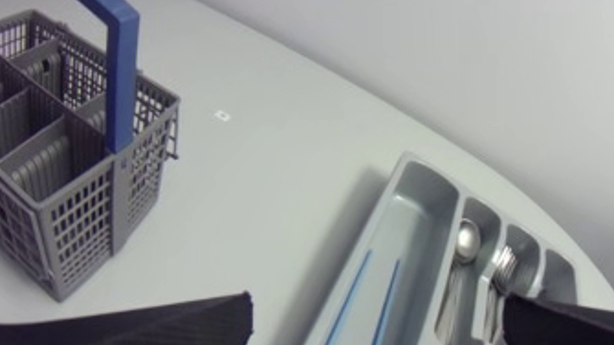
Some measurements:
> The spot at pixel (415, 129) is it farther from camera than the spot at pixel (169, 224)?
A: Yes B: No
A
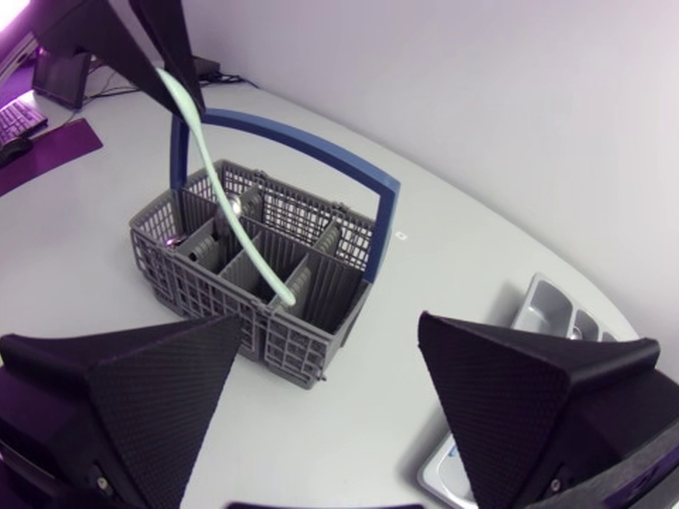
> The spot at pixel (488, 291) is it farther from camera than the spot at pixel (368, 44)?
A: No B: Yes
A
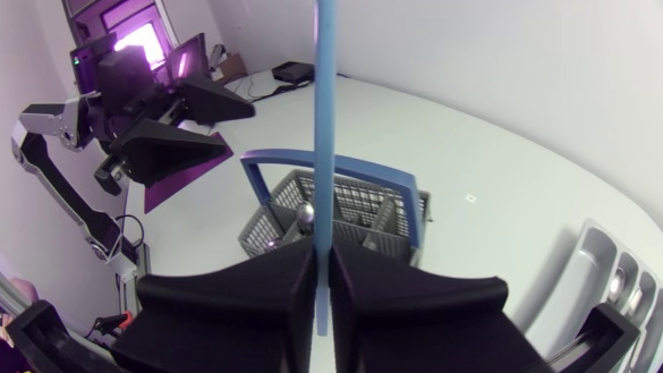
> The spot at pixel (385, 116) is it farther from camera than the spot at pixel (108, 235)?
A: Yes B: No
A
